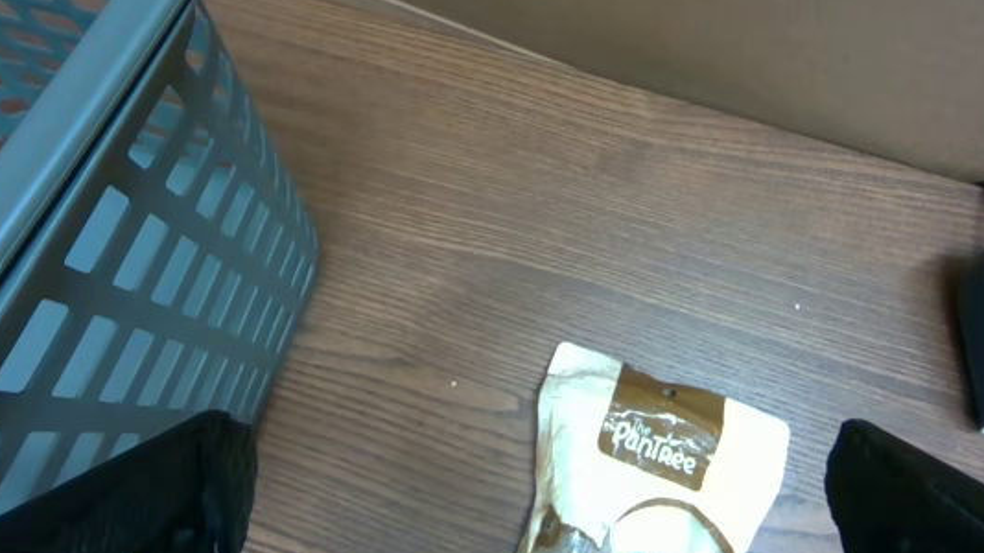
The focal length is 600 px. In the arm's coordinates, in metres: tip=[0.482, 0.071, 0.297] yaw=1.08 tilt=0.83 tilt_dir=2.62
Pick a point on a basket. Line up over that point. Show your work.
Basket: pixel (129, 233)
Where the gripper would land: (516, 466)
Offset right in the picture ≈ -0.123 m
Offset up in the picture ≈ 0.066 m
Picture right, in the arm's axes = (cos(yaw), sin(yaw)) = (cos(1.08), sin(1.08)) = (0.471, 0.882)
Picture up, in the arm's axes = (-sin(yaw), cos(yaw)) = (-0.882, 0.471)
Move = offset right × picture right + offset up × picture up = -0.123 × (0.471, 0.882) + 0.066 × (-0.882, 0.471) = (-0.116, -0.077) m
Goal = tip + move = (0.482, 0.071) + (-0.116, -0.077) = (0.366, -0.006) m
Length of the move = √((-0.116)² + (-0.077)²) = 0.139 m
Lined up before the move (within 0.02 m)? 0.139 ≥ 0.02, so no
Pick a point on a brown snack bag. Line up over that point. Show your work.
Brown snack bag: pixel (662, 456)
Where the gripper would land: (516, 466)
Offset right in the picture ≈ 0.087 m
Offset up in the picture ≈ 0.007 m
Picture right, in the arm's axes = (cos(yaw), sin(yaw)) = (cos(1.08), sin(1.08)) = (0.471, 0.882)
Picture up, in the arm's axes = (-sin(yaw), cos(yaw)) = (-0.882, 0.471)
Move = offset right × picture right + offset up × picture up = 0.087 × (0.471, 0.882) + 0.007 × (-0.882, 0.471) = (0.035, 0.080) m
Goal = tip + move = (0.482, 0.071) + (0.035, 0.080) = (0.517, 0.151) m
Length of the move = √(0.035² + 0.080²) = 0.087 m
Lined up before the move (within 0.02 m)? 0.087 ≥ 0.02, so no
